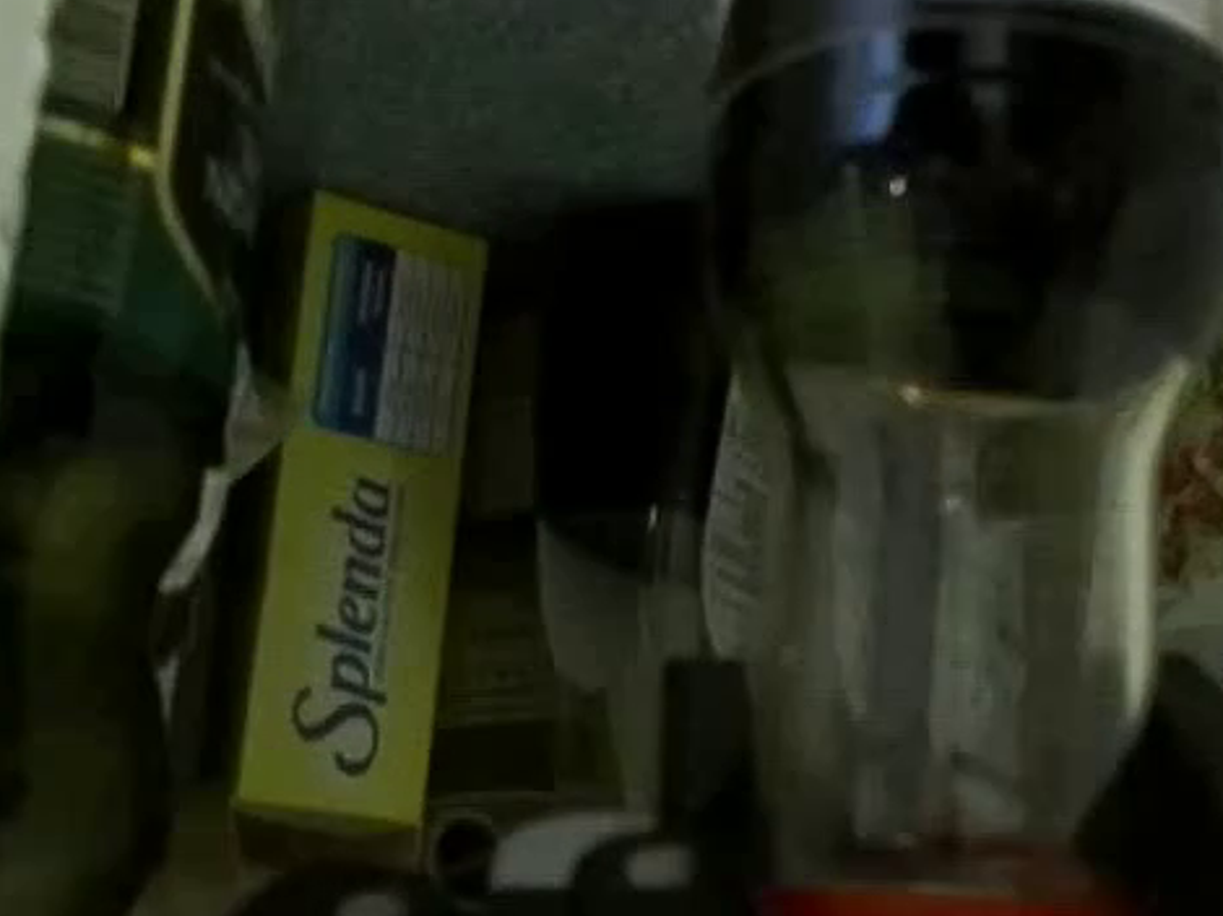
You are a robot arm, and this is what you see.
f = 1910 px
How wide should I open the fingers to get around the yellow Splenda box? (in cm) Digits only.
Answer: 5
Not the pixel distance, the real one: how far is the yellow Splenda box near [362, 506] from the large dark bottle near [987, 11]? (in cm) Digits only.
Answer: 31
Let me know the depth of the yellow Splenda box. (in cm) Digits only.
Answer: 44
